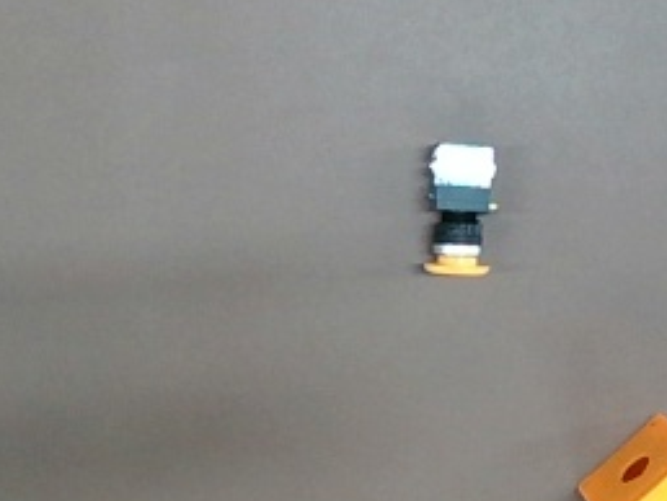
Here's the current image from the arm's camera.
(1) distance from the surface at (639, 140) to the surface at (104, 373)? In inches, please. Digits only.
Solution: 14.1
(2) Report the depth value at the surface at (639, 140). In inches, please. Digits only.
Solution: 23.7
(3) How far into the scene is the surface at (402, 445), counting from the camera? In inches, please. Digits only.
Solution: 24.6
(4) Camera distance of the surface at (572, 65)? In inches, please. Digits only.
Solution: 23.5
